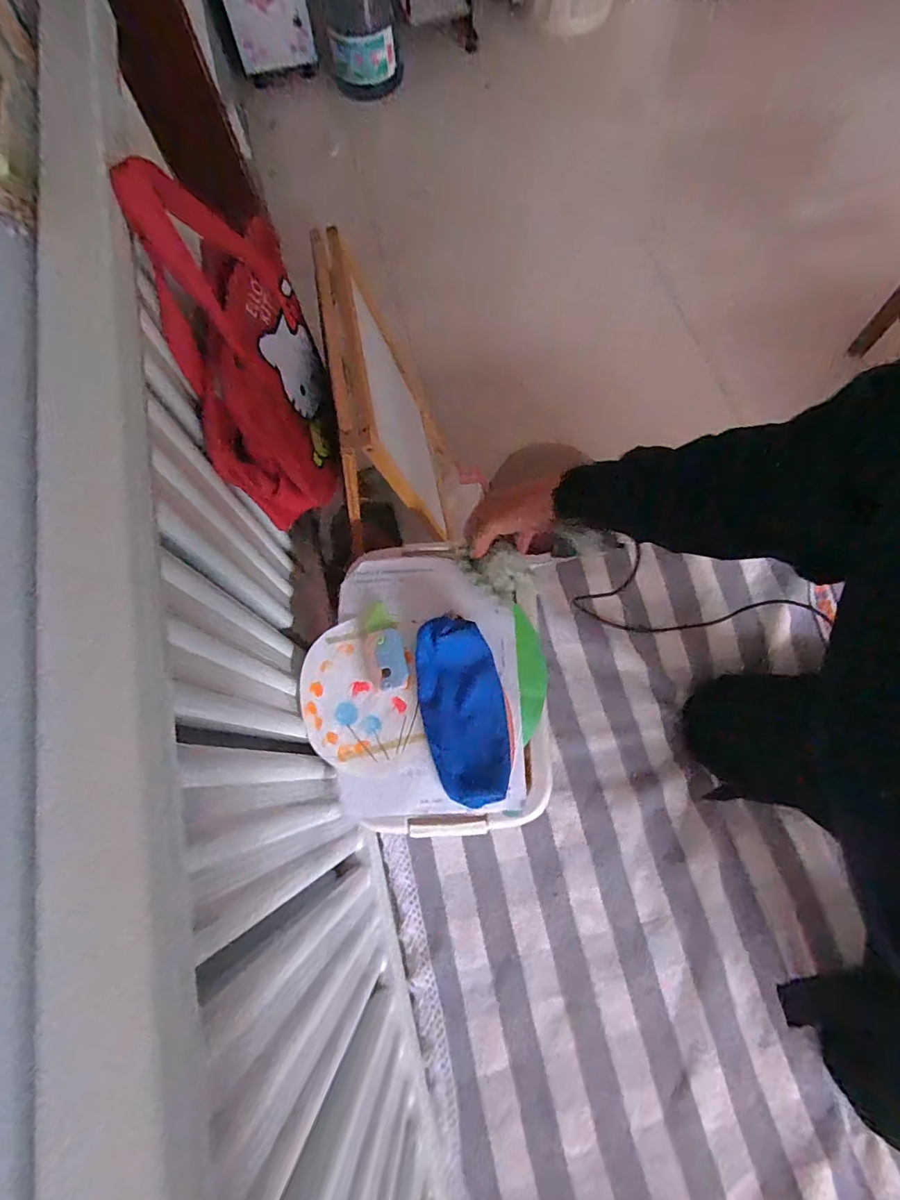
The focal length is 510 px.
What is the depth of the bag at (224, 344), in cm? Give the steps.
Opposite edges: (149, 161), (285, 532)
Real span: about 40.5 cm
Apparent span = sqrt((285 - 149)^2 + (532 - 161)^2) = 395 px
Distance from the camera = focal length * real span / apparent span = 510 * 40.5 / 395 = 52.3 cm
